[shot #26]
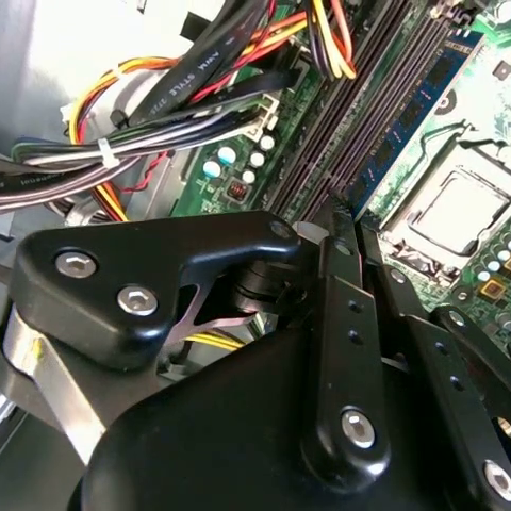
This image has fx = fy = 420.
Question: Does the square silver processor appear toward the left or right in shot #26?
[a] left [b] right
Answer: [b]

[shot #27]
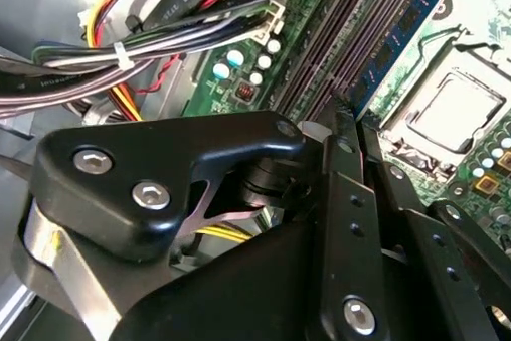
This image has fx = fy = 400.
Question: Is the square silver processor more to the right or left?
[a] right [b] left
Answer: [a]

